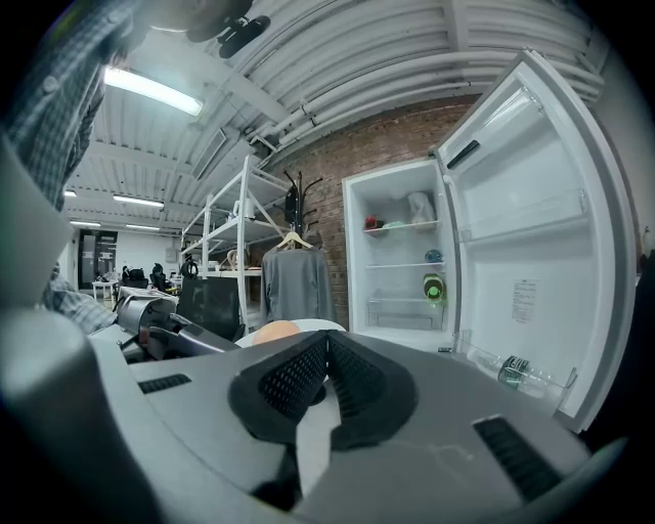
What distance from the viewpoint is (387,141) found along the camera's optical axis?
3.823ft

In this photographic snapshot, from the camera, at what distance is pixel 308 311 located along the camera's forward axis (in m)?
0.926

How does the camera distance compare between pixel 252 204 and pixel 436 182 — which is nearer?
pixel 436 182

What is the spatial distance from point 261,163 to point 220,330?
2164mm

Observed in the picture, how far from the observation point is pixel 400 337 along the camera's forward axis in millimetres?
602

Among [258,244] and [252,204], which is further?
[258,244]

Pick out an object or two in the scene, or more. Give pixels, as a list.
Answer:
- door (531, 236)

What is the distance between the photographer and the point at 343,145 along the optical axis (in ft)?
4.686

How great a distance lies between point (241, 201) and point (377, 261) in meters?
1.149

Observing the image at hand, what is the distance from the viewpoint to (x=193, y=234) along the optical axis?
286.4cm

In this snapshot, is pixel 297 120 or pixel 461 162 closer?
pixel 461 162

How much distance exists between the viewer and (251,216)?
1.268m

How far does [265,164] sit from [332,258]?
178.5cm

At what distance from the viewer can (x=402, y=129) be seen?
1.080 metres

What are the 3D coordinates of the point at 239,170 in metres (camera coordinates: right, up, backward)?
(-1.426, 1.427, -2.098)

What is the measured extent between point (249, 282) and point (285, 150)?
6.391ft

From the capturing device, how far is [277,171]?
6.500 ft

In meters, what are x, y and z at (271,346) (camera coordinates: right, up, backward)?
(-0.033, -0.051, -0.080)
